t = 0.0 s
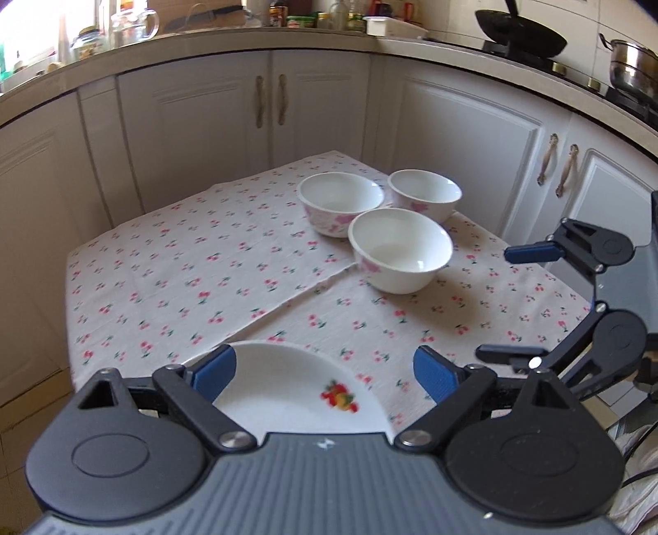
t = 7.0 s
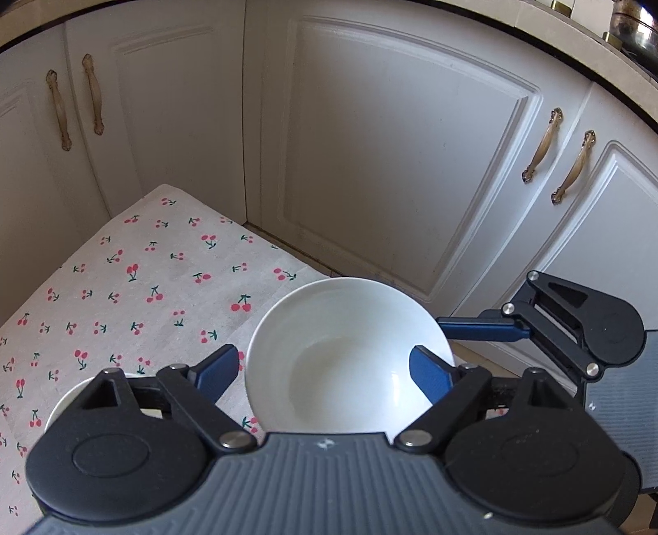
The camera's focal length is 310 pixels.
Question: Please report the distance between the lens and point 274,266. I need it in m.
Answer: Roughly 0.239 m

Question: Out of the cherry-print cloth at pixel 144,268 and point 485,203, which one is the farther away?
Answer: Point 485,203

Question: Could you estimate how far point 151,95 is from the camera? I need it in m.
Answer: Roughly 0.399 m

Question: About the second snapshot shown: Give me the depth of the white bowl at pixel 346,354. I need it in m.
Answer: Roughly 0.171 m

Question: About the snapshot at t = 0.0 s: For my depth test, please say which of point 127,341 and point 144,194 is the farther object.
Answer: Point 144,194

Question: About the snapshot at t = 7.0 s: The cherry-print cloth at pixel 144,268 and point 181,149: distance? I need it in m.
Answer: Roughly 0.423 m

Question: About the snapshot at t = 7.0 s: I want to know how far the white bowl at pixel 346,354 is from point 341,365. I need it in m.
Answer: Roughly 0.007 m

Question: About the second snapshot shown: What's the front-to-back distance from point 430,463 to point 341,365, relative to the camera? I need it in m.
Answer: Roughly 0.118 m

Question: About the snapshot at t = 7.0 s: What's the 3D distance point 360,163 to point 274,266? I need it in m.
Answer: Roughly 0.406 m

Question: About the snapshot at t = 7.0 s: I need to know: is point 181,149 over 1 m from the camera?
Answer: Nope

